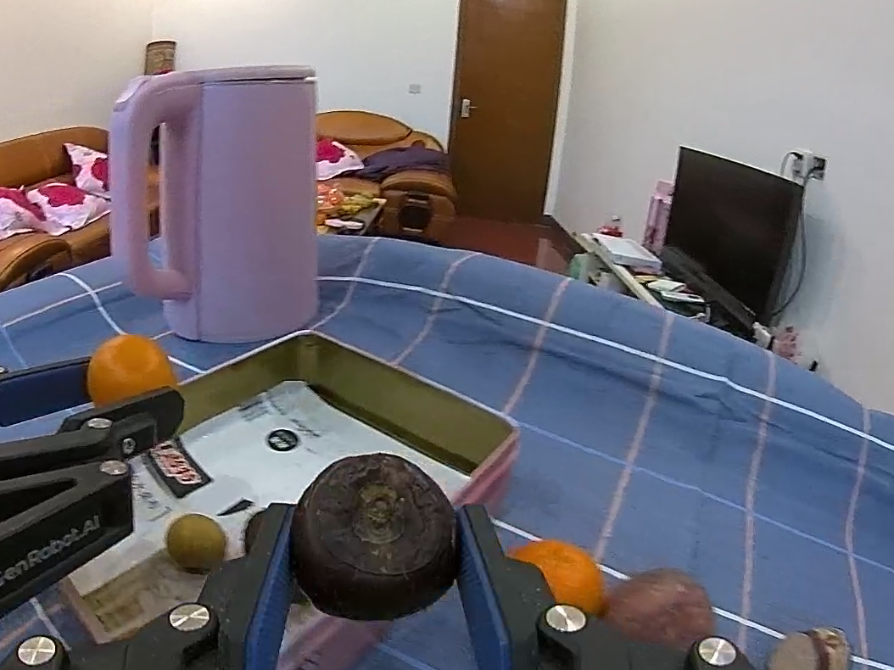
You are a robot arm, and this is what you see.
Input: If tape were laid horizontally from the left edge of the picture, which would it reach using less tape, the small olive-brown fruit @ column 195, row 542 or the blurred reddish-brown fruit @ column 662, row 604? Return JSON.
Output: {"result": "the small olive-brown fruit"}
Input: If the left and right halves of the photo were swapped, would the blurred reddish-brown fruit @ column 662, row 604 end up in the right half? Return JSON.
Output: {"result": "no"}
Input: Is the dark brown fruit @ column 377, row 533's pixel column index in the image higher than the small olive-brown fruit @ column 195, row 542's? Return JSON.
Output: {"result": "yes"}
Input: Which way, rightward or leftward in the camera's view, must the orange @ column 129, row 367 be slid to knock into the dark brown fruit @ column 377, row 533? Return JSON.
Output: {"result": "rightward"}
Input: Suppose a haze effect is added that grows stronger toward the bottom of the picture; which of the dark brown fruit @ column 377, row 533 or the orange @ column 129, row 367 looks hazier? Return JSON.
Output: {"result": "the dark brown fruit"}
